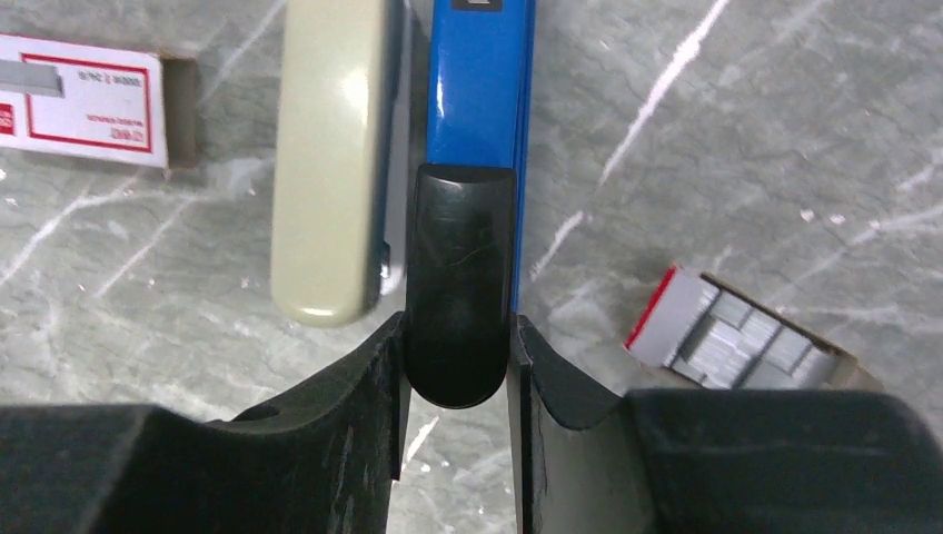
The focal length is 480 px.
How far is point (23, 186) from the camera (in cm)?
18.3
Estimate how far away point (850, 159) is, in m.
0.166
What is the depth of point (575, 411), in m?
0.073
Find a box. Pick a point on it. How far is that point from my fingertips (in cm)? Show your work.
Where the fingertips would meet: at (461, 325), depth ≈ 14.9 cm
Box: at (96, 102), depth ≈ 15.8 cm
Ahead = object depth − fingertip depth = 15.8 − 14.9 = 0.9 cm
Right of the fingertips ≈ -12.1 cm
Down from the fingertips ≈ -7.2 cm
Distance = √(ahead² + right² + down²) = √(0.9² + (-12.1)² + (-7.2)²) = 14.1 cm
